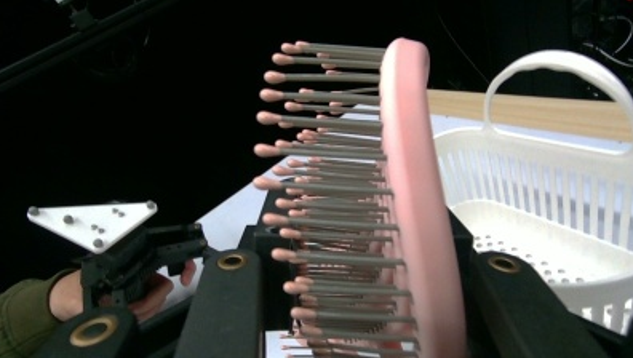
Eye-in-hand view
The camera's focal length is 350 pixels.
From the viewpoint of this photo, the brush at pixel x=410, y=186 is 6.6 cm away.
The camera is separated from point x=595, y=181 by 20.7 cm.
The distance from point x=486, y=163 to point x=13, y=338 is 45.7 cm.
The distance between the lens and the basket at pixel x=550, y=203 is 24.2 cm.
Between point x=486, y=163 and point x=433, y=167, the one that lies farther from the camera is point x=486, y=163.
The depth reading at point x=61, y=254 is 93.7 cm.
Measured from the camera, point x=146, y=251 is 33.6 cm away.
